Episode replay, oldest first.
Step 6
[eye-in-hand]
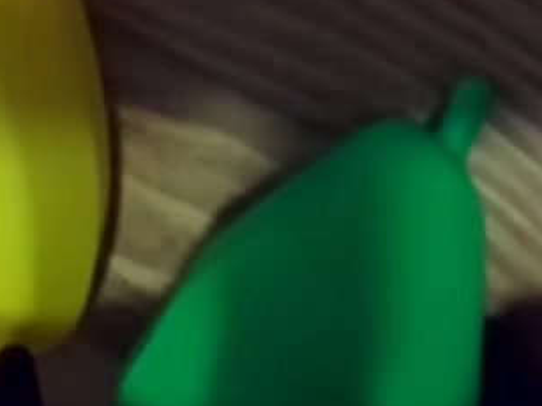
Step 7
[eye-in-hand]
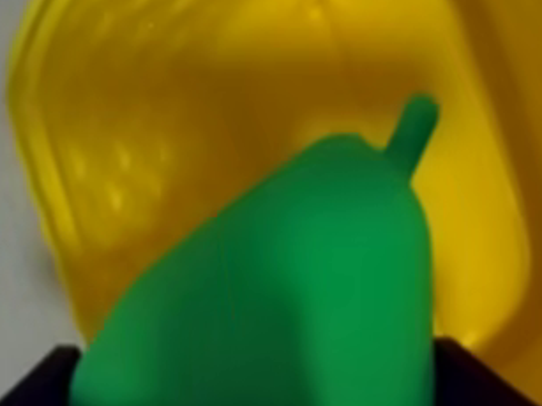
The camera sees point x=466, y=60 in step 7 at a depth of 292 mm.
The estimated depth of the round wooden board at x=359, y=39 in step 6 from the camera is 131 mm.
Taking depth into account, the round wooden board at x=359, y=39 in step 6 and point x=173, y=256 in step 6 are 63 mm apart.
